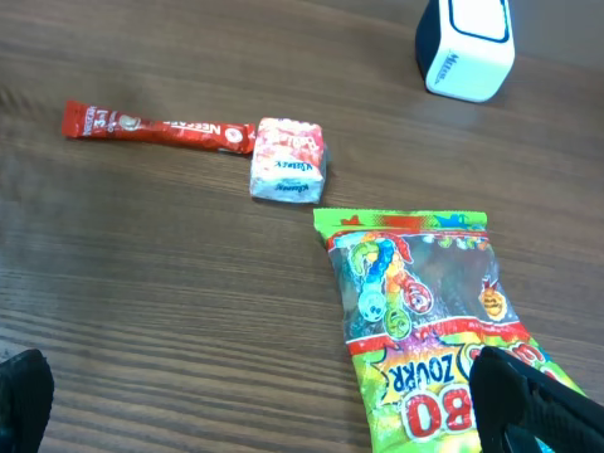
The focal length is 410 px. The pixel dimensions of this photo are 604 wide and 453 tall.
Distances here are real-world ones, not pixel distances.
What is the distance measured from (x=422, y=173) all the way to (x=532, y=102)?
25.5cm

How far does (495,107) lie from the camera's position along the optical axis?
50.7 cm

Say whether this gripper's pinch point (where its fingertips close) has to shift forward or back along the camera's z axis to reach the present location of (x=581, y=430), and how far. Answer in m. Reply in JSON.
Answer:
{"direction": "back", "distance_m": 0.027}

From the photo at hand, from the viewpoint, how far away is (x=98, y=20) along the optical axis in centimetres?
41.0

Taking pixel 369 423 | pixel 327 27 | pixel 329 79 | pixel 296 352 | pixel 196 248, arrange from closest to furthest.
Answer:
pixel 369 423 < pixel 296 352 < pixel 196 248 < pixel 329 79 < pixel 327 27

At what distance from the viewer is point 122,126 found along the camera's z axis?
1.002ft

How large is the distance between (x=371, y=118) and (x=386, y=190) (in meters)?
0.100

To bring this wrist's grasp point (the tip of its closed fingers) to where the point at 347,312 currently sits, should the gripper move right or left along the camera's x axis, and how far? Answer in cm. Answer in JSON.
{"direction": "right", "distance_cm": 3.9}

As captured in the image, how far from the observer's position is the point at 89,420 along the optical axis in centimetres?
19.5

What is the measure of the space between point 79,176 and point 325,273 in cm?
19.0

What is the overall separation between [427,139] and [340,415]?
295mm

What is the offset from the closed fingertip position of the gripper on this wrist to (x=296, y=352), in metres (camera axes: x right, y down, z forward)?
(0.006, 0.043, 0.154)

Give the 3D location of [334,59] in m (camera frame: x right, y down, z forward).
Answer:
(0.036, -0.194, 0.480)

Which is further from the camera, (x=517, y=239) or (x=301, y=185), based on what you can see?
(x=517, y=239)

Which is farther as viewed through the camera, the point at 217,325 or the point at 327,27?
the point at 327,27

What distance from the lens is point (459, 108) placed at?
1.582 feet

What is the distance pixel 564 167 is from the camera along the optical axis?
1.516 feet

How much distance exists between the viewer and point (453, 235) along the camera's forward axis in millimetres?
305

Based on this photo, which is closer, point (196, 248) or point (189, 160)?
point (196, 248)

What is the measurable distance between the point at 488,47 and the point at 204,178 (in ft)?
1.140

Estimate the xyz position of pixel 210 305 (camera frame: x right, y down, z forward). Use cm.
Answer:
(-5.7, 4.9, 25.1)

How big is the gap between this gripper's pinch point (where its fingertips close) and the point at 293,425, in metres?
0.148

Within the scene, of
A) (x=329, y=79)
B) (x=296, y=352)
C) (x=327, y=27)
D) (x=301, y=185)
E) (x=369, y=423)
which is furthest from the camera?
(x=327, y=27)

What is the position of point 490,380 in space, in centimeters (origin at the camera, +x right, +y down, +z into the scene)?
(3.9, 3.2, 8.9)

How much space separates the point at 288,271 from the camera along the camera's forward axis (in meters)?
0.283

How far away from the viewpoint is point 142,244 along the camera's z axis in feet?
0.865

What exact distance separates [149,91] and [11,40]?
140mm
